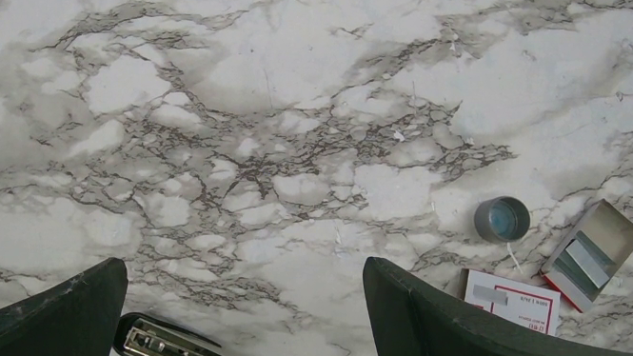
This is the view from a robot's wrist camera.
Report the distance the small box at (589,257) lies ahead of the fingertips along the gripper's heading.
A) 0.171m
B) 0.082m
B
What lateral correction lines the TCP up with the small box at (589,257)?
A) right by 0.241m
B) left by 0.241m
A
